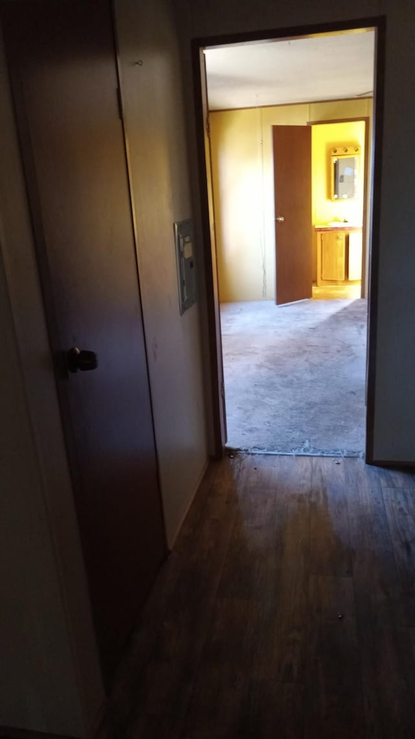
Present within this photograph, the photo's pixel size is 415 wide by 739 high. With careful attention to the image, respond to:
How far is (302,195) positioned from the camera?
6.45 metres

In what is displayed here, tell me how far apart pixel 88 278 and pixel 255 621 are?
4.14 feet

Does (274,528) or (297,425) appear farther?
(297,425)

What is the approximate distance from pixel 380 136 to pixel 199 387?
4.66 ft

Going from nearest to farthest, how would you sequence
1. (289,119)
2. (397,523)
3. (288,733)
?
(288,733) < (397,523) < (289,119)

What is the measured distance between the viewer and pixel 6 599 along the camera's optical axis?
137 centimetres

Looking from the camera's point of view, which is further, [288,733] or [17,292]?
[288,733]

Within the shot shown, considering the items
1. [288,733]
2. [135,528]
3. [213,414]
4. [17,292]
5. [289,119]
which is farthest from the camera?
[289,119]

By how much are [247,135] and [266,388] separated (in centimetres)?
381

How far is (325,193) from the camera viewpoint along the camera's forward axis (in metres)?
7.39

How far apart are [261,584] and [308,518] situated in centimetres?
47

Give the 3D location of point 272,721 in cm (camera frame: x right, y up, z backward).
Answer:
(18, -97, -149)

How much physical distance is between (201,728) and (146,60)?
219 centimetres

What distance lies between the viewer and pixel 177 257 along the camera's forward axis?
237cm

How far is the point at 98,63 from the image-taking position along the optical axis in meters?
1.55

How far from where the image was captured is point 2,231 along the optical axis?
1086 mm

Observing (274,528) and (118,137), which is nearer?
(118,137)

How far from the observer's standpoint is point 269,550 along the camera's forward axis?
2199mm

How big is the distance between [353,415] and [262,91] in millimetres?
3812

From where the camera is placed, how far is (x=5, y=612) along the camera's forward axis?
1.38 m

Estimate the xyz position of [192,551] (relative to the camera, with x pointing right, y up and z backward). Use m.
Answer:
(-0.06, -0.75, -2.23)

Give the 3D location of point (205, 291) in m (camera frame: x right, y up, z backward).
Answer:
(-0.01, 0.40, -2.74)

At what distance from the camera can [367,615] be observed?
1.84 m
